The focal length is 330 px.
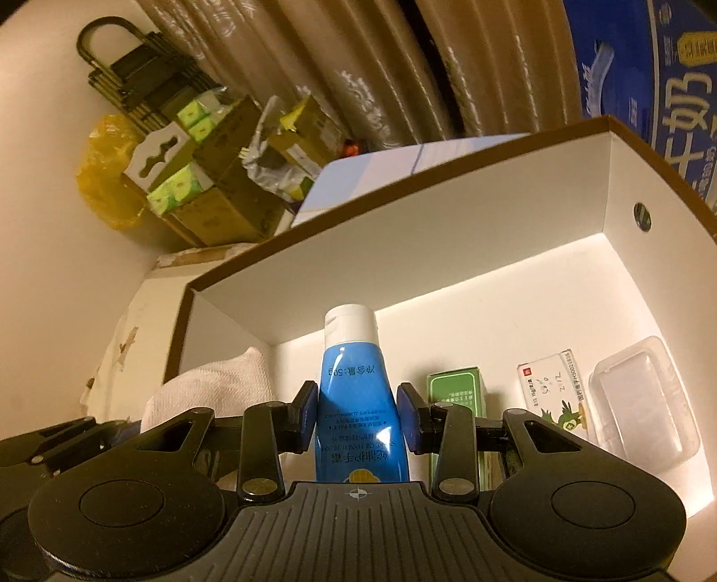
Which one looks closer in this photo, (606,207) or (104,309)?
(606,207)

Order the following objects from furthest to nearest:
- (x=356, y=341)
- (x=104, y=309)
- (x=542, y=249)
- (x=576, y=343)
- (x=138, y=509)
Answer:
(x=104, y=309), (x=542, y=249), (x=576, y=343), (x=356, y=341), (x=138, y=509)

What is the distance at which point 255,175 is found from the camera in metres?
0.871

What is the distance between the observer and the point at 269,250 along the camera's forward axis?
8.83 inches

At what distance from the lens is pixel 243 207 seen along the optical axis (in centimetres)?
94.8

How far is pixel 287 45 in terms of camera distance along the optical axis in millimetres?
1037

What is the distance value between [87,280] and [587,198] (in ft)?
5.293

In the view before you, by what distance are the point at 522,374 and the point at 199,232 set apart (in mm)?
1119

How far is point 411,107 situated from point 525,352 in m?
1.265

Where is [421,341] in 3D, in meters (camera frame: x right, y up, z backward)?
(0.050, -0.025, -0.261)

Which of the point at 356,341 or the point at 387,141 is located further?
the point at 387,141

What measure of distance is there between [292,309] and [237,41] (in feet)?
4.869

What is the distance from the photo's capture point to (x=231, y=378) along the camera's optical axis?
6.80 inches

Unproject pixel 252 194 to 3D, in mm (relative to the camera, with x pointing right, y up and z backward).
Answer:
(-331, 364, -979)

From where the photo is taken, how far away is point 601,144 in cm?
15.8

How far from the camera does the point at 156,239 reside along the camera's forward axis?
1.347 metres

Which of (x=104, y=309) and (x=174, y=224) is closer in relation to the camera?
(x=174, y=224)

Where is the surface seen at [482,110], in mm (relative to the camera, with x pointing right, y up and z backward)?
(478, 767, -1058)

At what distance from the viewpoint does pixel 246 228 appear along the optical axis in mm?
992

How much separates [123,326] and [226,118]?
0.977 metres

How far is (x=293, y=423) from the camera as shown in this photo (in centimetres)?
9.8

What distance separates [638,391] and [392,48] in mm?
1281

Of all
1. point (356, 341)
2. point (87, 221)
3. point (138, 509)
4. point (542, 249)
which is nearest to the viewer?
point (138, 509)
